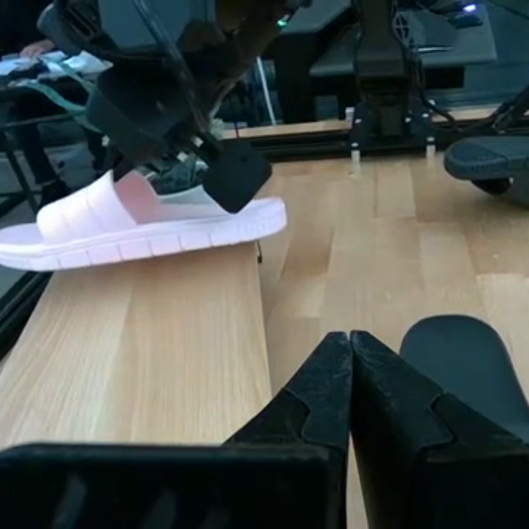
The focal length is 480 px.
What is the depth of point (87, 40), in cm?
28.4
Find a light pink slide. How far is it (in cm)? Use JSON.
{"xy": [113, 222], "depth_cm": 38.8}
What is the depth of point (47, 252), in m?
0.376
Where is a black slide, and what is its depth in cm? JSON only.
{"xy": [525, 168], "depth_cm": 48.1}
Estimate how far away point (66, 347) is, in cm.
35.8
